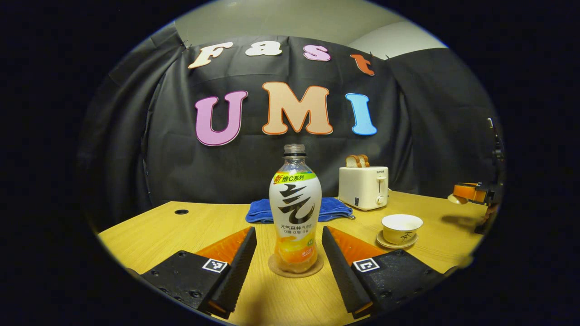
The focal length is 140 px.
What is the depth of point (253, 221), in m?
0.388
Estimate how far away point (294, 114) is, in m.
0.693
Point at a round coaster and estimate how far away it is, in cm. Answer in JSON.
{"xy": [296, 275], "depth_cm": 15.4}
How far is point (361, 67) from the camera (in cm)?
81.6
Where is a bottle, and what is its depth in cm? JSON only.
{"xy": [294, 213], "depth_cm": 13.9}
